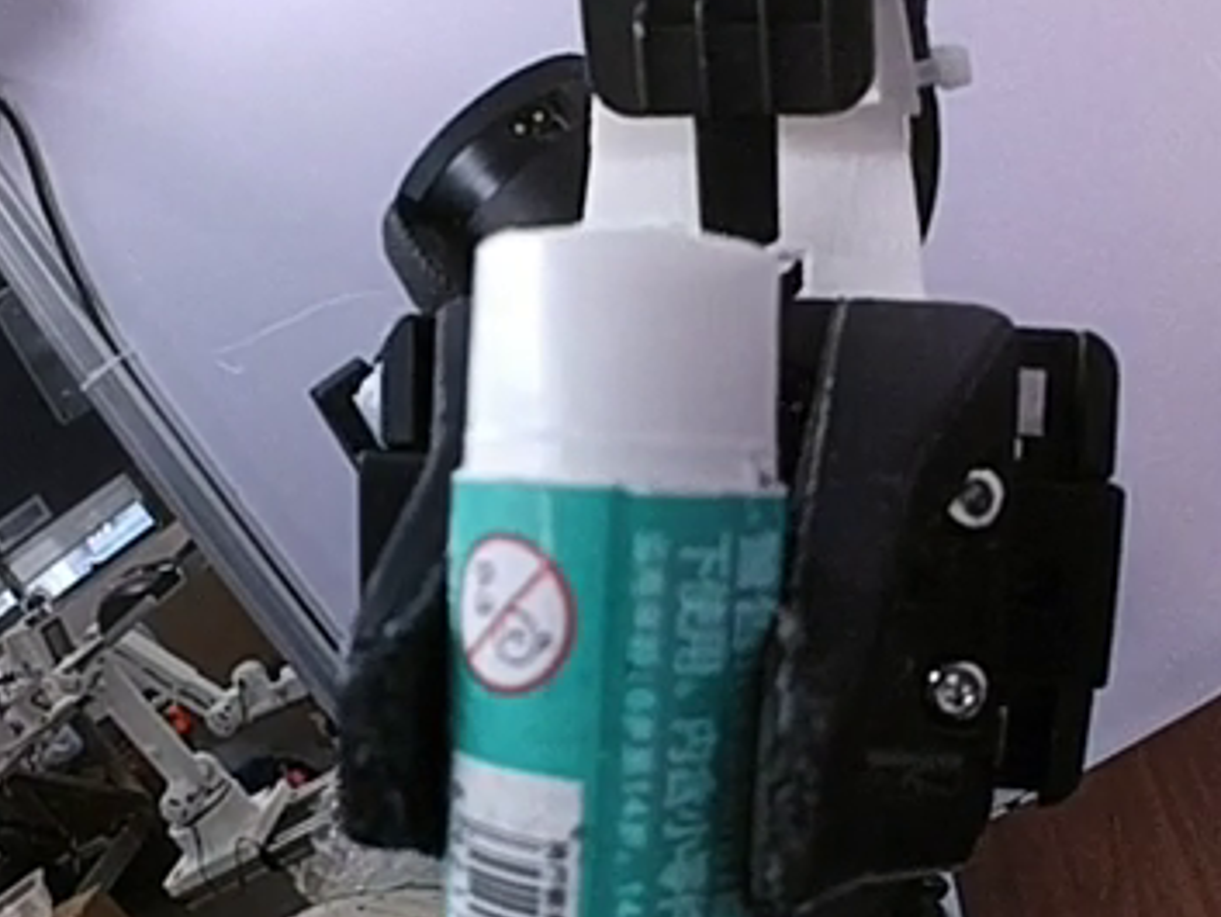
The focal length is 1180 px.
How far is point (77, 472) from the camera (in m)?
0.814
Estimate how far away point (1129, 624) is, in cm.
65.2
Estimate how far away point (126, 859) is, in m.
3.464
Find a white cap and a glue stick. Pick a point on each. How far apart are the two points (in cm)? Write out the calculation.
White cap: at (624, 368), depth ≈ 7.1 cm
Glue stick: at (617, 503), depth ≈ 7.1 cm
Offset across the image ≈ 0.8 cm
Depth offset = 7.1 − 7.1 = 0.0 cm
Straight-line distance = √(offset across the image² + depth offset²) = √(0.8² + 0.0²) = 0.8 cm
